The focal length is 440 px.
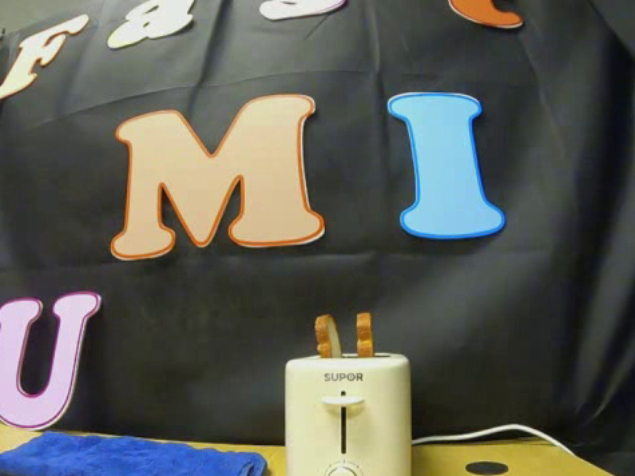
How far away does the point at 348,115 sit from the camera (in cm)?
73.9

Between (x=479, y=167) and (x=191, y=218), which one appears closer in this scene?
(x=479, y=167)

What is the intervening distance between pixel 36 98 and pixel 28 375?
0.744 meters

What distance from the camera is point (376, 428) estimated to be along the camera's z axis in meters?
0.361

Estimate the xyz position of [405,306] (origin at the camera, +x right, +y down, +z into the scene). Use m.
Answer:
(0.137, 0.118, 0.642)

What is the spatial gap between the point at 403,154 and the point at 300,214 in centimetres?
20.7

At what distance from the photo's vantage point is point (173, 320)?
0.713 m

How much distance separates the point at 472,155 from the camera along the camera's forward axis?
0.670 meters

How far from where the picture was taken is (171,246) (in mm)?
725

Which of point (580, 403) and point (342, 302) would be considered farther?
point (342, 302)

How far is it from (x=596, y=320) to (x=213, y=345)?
625 mm

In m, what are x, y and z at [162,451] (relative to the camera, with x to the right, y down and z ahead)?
(-0.199, 0.291, 0.444)

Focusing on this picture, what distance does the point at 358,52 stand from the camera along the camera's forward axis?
783 millimetres

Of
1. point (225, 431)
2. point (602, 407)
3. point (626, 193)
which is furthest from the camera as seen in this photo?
point (225, 431)

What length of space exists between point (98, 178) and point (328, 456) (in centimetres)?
71.0

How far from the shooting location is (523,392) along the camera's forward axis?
0.554 metres

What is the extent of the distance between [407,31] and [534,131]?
0.353 m

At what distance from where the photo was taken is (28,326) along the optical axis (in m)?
0.716

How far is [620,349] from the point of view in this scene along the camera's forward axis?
19.04 inches

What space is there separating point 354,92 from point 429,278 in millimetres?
406

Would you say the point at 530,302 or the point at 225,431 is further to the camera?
the point at 225,431

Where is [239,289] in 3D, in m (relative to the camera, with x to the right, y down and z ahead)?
(-0.130, 0.095, 0.703)

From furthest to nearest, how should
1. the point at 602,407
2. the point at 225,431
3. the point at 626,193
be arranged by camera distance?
the point at 225,431 → the point at 626,193 → the point at 602,407
